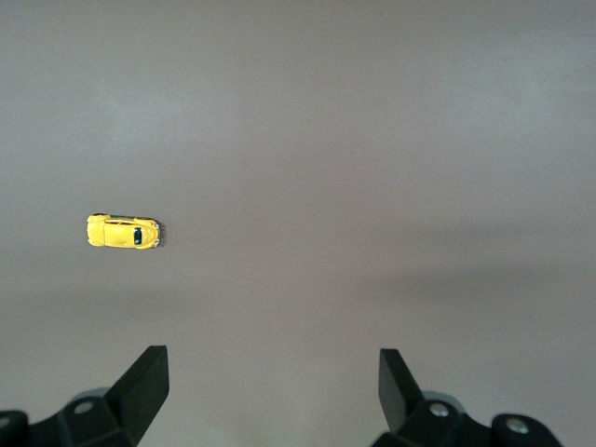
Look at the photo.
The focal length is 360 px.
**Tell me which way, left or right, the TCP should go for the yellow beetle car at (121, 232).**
left

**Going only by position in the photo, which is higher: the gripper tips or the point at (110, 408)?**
the gripper tips

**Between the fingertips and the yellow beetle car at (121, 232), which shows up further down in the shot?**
the fingertips

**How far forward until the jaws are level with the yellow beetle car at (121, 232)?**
36.4 cm

